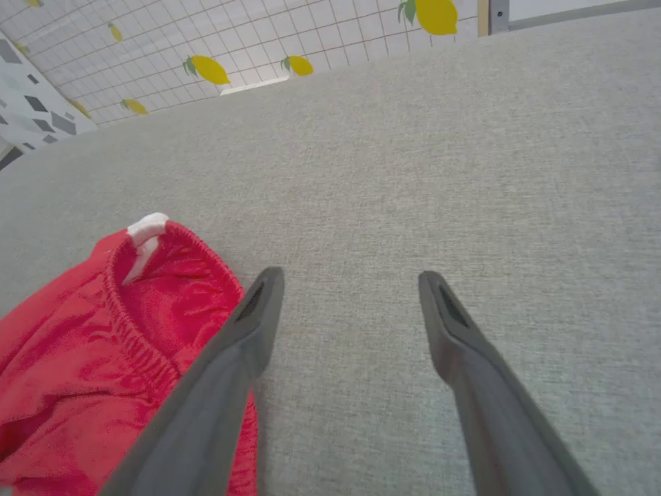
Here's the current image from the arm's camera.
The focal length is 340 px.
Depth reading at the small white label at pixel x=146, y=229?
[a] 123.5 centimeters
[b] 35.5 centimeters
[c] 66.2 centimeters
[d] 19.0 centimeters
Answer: d
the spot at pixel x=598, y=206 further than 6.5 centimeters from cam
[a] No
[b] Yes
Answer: b
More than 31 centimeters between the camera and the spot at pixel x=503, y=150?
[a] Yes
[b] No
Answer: b
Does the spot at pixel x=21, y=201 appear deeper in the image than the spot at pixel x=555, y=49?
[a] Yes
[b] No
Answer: a
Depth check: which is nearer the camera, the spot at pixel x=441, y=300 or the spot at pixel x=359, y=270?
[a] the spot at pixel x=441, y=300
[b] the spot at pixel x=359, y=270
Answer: a
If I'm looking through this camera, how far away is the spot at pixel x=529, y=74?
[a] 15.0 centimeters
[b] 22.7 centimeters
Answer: b
